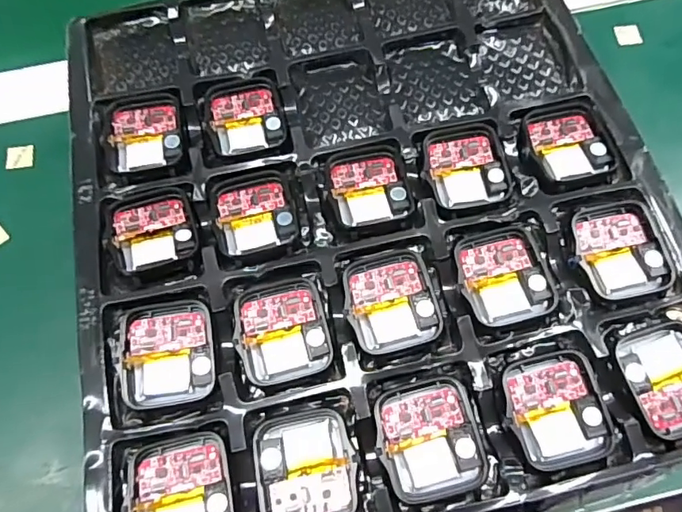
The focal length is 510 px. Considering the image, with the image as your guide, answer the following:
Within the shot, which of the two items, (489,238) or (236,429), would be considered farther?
(489,238)

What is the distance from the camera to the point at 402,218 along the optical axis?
23.4 centimetres

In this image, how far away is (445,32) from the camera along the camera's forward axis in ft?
0.92

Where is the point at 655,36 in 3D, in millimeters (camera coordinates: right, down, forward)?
(210, -147, 339)

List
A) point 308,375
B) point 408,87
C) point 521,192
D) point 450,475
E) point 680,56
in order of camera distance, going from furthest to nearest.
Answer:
1. point 680,56
2. point 408,87
3. point 521,192
4. point 308,375
5. point 450,475

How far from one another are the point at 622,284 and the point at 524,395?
6.6cm

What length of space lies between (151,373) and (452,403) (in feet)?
0.40

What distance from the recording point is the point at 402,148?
0.817ft

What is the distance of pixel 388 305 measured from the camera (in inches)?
8.70

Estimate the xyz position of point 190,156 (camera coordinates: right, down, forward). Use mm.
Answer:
(-72, -48, 255)

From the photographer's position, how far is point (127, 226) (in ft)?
0.79

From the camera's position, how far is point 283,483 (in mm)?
194

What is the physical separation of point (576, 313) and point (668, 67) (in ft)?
0.73

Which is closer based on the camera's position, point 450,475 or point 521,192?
point 450,475

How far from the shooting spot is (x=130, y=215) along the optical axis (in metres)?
0.24

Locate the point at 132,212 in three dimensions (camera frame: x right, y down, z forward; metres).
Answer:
(-0.096, -0.020, 0.245)

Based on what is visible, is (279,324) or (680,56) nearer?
(279,324)

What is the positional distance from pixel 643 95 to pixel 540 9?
0.348ft

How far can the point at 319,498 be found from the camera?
190 millimetres

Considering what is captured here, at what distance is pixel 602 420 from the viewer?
0.628 ft

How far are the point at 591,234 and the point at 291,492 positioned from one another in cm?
16.6

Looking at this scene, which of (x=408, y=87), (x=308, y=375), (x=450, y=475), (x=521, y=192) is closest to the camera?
(x=450, y=475)

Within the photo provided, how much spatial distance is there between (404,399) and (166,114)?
7.23 inches
